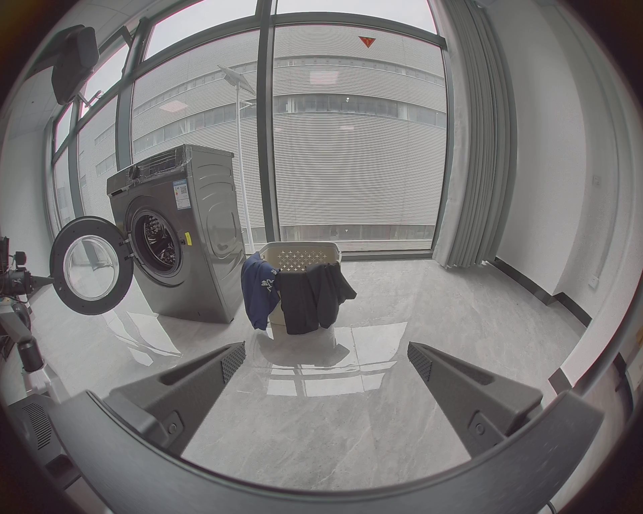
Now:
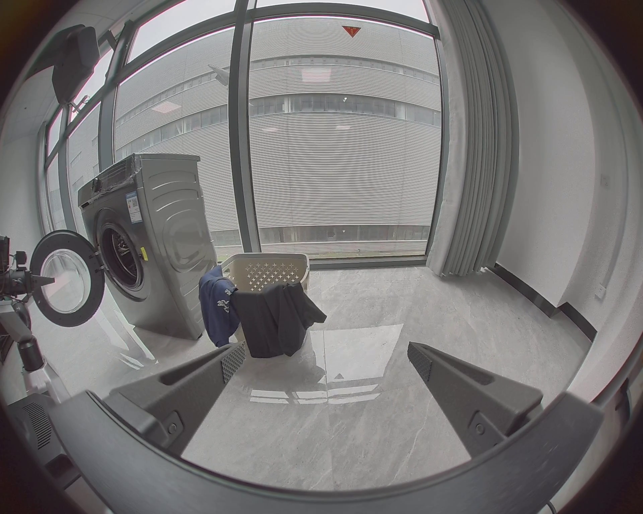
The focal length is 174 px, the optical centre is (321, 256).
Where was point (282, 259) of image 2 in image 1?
[311, 247]
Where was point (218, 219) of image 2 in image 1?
[241, 213]
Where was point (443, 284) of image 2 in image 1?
[448, 274]
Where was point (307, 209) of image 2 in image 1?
[326, 205]
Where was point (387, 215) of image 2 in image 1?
[397, 212]
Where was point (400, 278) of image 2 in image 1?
[409, 269]
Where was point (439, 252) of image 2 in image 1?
[444, 246]
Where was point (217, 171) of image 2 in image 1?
[242, 168]
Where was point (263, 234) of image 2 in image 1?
[283, 228]
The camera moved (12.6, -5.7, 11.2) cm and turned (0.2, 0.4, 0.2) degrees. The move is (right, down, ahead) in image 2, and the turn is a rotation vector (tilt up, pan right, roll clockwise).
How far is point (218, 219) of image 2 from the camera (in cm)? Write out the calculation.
Match in image 1: (241, 213)
Lens distortion: too large to triangulate
Estimated depth ≈ 118.5 cm
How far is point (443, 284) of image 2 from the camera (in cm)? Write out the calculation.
Match in image 1: (448, 274)
Lens distortion: too large to triangulate
Estimated depth ≈ 111.3 cm
